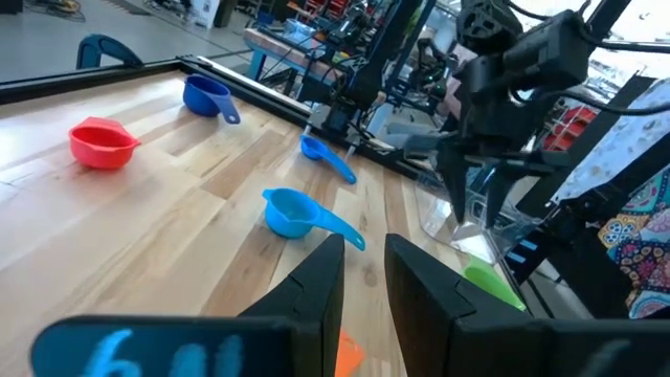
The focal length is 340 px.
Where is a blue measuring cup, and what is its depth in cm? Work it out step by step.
Position in the image: (315, 150)
Opposite edges: (300, 141), (354, 174)
Size in pixels = sqrt((354 - 300)^2 + (174 - 141)^2) = 63 px
Real size ≈ 11.7 cm
Depth = focal length * real size / size in pixels = 340 * 11.7 / 63 = 63.1 cm
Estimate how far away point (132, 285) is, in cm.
27.1
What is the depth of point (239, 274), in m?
0.328
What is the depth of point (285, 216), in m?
0.384
